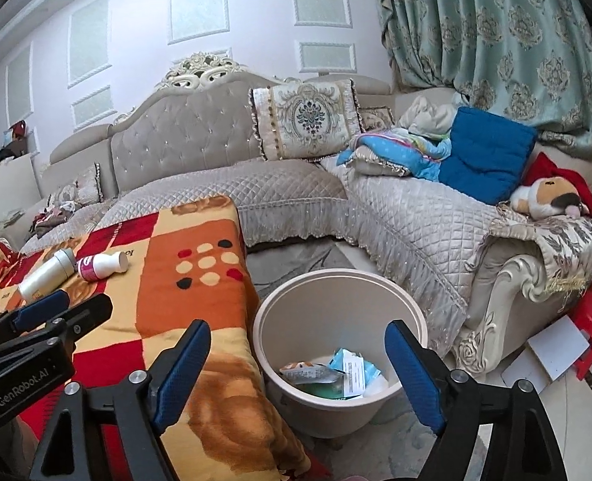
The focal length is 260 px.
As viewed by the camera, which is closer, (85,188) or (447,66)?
(447,66)

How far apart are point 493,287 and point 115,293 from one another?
0.793 meters

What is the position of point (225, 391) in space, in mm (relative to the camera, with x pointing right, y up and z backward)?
(-68, -144, -209)

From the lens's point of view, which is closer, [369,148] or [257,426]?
[257,426]

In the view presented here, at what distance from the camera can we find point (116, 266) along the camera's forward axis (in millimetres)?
391

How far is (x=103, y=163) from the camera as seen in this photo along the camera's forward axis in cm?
148.6

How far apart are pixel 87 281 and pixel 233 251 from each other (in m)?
0.320

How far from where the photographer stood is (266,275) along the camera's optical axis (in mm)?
1192

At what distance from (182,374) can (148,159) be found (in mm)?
1855

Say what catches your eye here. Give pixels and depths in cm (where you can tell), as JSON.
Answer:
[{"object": "white bottle", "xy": [47, 275]}, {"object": "beige trash bin", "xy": [335, 293], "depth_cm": 48.1}, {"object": "pink-label bottle", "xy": [103, 267], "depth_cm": 38.4}, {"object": "red stool", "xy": [591, 327]}]

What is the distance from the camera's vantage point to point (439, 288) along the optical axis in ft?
2.036

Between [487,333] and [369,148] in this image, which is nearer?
[487,333]

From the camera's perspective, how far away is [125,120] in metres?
1.469

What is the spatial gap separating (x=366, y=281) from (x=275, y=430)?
31.6 cm

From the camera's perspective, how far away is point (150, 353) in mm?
249

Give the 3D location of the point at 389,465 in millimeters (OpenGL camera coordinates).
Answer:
(237, -552, -418)

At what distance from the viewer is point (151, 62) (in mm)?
1395

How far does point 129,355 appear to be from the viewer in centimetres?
24.4
